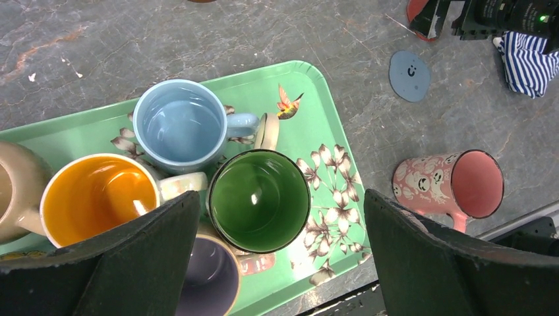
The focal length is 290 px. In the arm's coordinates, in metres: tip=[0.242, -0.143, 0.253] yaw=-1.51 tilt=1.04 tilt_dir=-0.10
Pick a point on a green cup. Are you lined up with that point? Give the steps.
Green cup: pixel (260, 192)
Going straight down, the gripper lands at: (235, 196)
Offset right in the picture ≈ 0.032 m
Offset up in the picture ≈ 0.004 m
Picture right, in the arm's axes = (cos(yaw), sin(yaw)) = (cos(-1.51), sin(-1.51)) = (0.061, -0.998)
Picture up, in the arm's axes = (-sin(yaw), cos(yaw)) = (0.998, 0.061)
Move = offset right × picture right + offset up × picture up = 0.032 × (0.061, -0.998) + 0.004 × (0.998, 0.061) = (0.006, -0.032) m
Goal = tip + move = (0.242, -0.143) + (0.006, -0.032) = (0.248, -0.175) m
Distance to move = √(0.006² + (-0.032)²) = 0.033 m
Lined up (within 0.02 m)? 0.033 ≥ 0.02, so no
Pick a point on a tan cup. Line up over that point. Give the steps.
Tan cup: pixel (13, 191)
Going straight down, the gripper lands at: (235, 196)
Offset right in the picture ≈ -0.199 m
Offset up in the picture ≈ 0.005 m
Picture right, in the arm's axes = (cos(yaw), sin(yaw)) = (cos(-1.51), sin(-1.51)) = (0.061, -0.998)
Picture up, in the arm's axes = (-sin(yaw), cos(yaw)) = (0.998, 0.061)
Move = offset right × picture right + offset up × picture up = -0.199 × (0.061, -0.998) + 0.005 × (0.998, 0.061) = (-0.007, 0.199) m
Goal = tip + move = (0.242, -0.143) + (-0.007, 0.199) = (0.235, 0.056) m
Distance to move = √((-0.007)² + 0.199²) = 0.199 m
Lined up to begin with (within 0.02 m)? 0.199 ≥ 0.02, so no
